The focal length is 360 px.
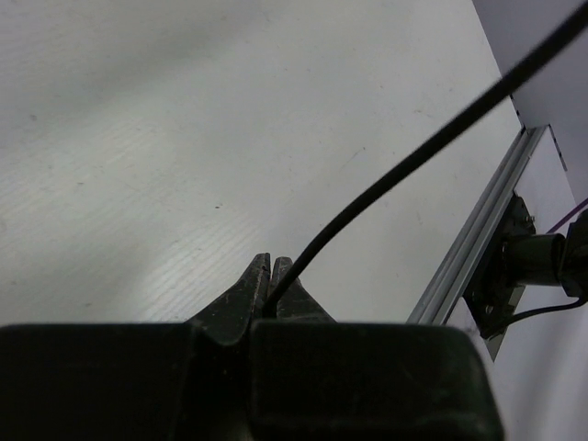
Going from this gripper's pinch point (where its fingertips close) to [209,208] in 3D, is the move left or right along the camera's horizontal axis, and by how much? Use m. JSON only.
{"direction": "left", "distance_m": 0.045}

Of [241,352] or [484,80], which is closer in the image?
[241,352]

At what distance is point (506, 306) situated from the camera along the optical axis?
44.8 cm

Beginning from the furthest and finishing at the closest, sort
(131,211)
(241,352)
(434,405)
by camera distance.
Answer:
1. (131,211)
2. (241,352)
3. (434,405)

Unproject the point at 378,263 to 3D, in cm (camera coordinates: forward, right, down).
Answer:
(32.4, 8.3, 3.5)

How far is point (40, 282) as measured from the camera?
0.580 ft

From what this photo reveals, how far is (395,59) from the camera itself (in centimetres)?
36.8

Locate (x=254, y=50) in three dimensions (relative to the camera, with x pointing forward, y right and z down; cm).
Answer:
(26.6, -2.4, -12.9)

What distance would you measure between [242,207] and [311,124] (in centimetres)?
9.7

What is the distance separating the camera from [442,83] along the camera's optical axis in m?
0.419

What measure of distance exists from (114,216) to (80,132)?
1.89 inches

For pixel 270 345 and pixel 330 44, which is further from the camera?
pixel 330 44

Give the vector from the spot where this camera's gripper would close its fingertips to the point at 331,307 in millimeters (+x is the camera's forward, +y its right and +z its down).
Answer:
(137, 40, 49)

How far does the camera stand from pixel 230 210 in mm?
242

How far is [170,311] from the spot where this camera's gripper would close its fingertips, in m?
0.097

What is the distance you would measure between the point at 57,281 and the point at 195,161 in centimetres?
10.3

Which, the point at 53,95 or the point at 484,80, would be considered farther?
the point at 484,80

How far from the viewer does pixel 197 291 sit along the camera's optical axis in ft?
0.734

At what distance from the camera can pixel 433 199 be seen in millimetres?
385

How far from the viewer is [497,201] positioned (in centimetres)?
47.4

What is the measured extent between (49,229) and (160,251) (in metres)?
0.057

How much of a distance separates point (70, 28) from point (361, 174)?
23.3 centimetres

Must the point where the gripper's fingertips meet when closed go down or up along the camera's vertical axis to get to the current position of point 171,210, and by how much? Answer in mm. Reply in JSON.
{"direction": "up", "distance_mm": 25}

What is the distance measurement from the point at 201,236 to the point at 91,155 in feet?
0.253

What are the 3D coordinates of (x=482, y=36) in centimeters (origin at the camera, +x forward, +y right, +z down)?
(49.5, 27.2, -26.1)

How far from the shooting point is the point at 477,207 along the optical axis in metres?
0.442

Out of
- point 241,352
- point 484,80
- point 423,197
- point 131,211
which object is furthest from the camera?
point 484,80
